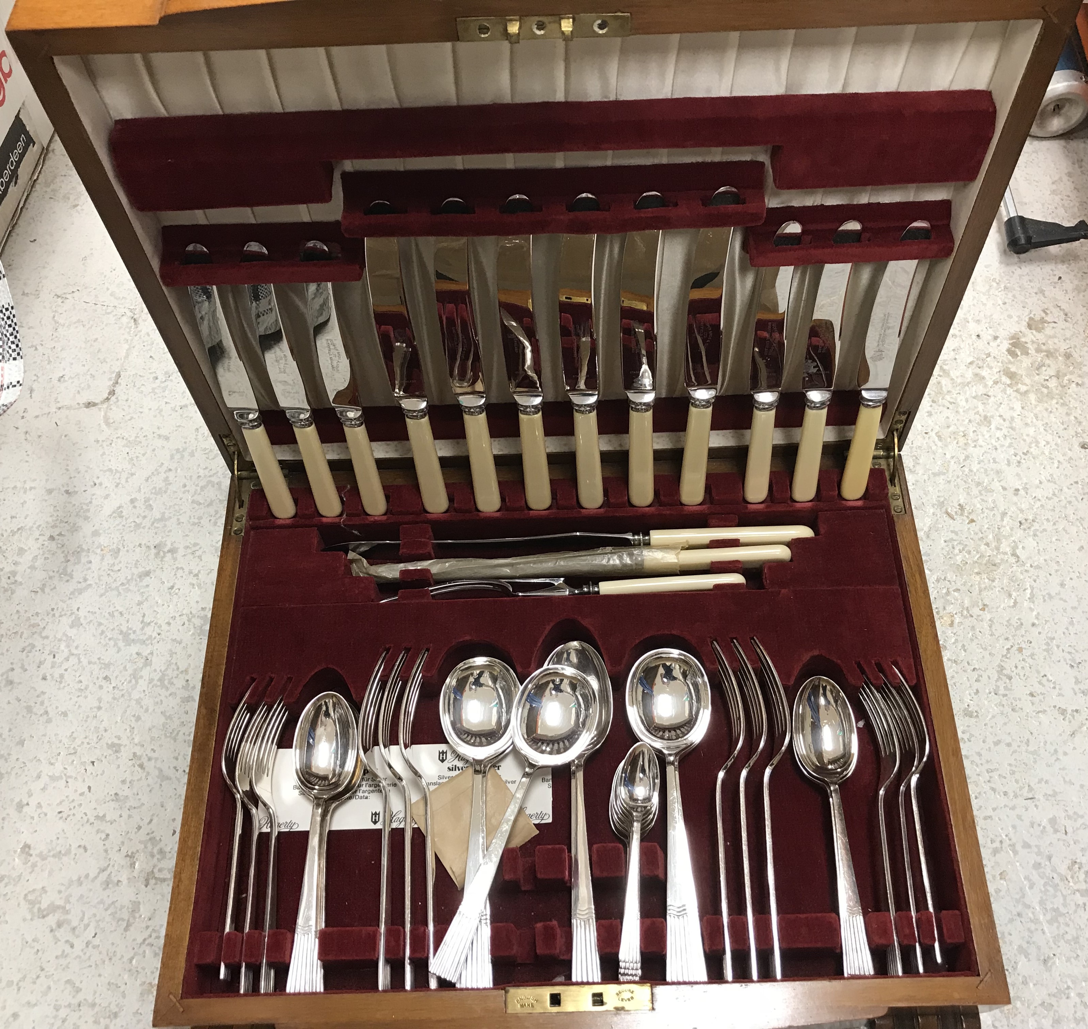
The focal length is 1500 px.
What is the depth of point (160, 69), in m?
0.811
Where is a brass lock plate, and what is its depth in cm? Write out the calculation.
Pixel: (579, 997)
Edges: (506, 1001), (653, 995)
Apparent size = √((653 - 506)² + (1001 - 995)²) = 147 px
Physical size ≈ 8.2 cm
Distance = focal length × physical size / apparent size = 1500 × 8.2 / 147 = 83.7 cm
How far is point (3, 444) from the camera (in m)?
1.171
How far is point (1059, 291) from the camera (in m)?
1.207
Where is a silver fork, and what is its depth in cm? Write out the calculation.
Pixel: (724, 770)
Edges: (717, 643), (727, 979)
Apparent size = √((727 - 717)² + (979 - 643)²) = 336 px
Physical size ≈ 21.0 cm
Distance = focal length × physical size / apparent size = 1500 × 21.0 / 336 = 93.8 cm
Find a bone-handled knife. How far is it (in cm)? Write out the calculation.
Pixel: (768, 368)
Edges: (753, 503), (788, 222)
Apparent size = √((788 - 753)² + (503 - 222)²) = 283 px
Physical size ≈ 17.7 cm
Distance = focal length × physical size / apparent size = 1500 × 17.7 / 283 = 93.8 cm
